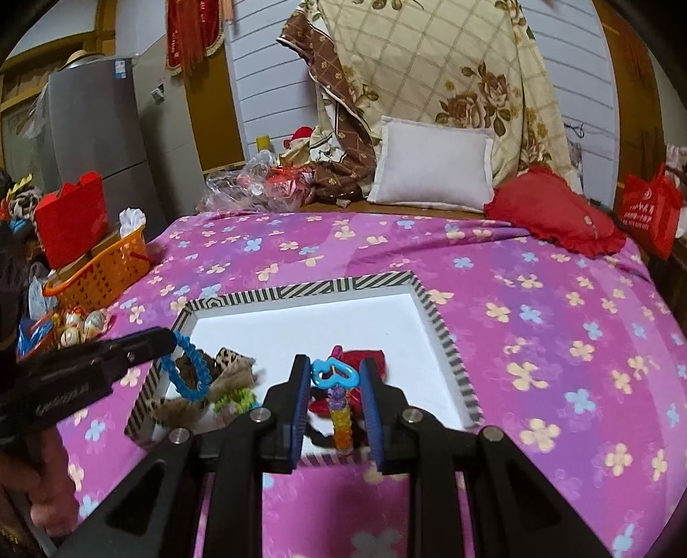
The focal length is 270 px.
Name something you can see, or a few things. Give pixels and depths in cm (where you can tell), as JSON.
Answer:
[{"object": "multicoloured bracelet", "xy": [239, 398]}, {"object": "orange basket", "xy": [103, 267], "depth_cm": 42.2}, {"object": "blue bead bracelet", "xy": [188, 368]}, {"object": "blue heart charm", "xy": [345, 383], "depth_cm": 11.8}, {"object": "red box", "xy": [72, 219]}]

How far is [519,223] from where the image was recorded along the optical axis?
537 millimetres

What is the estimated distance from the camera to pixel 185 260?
1.834 feet

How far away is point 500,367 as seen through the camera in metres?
0.24

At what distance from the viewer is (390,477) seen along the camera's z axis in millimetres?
168

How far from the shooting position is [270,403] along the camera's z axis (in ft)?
0.27

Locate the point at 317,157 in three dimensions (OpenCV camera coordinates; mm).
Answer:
(-90, -432, 881)

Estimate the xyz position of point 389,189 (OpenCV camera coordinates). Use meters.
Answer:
(0.148, -0.288, 0.821)

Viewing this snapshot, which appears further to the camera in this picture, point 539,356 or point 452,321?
point 452,321

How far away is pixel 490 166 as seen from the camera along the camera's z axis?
76.0 cm

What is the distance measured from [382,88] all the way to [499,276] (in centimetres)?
80.8

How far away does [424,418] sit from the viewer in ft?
0.23

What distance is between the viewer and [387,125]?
0.88m

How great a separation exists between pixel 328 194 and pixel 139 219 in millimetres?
594

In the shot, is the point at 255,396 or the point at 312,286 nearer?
the point at 255,396

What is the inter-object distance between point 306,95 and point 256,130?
0.31 m

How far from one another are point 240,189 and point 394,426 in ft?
3.30
